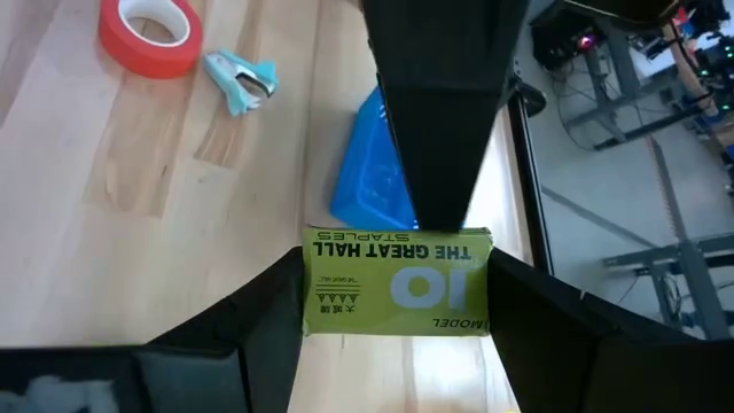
sensor-to-surface at (451, 91) distance: 7.1 cm
viewer distance to the surface at (56, 88): 22.4 cm
range the surface at (595, 137) to the surface at (271, 302): 389.8 cm
closer one (the surface at (271, 302), the surface at (595, 137)): the surface at (271, 302)
